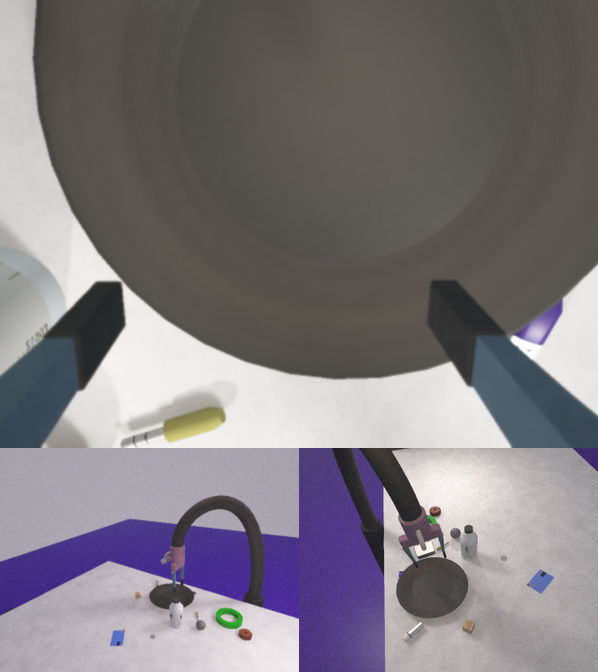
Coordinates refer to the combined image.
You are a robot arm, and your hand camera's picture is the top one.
distance camera to pixel (402, 16)	8 in
viewer distance to the plate seen at (353, 160)	8 in
Distance (the plate seen at (353, 160), the plug seen at (537, 331))	5 in
the plug seen at (537, 331) range from camera	9 in
camera-to-pixel (11, 112) distance	9 in
depth order pixel (218, 319) vs pixel (336, 412) - farther	pixel (336, 412)
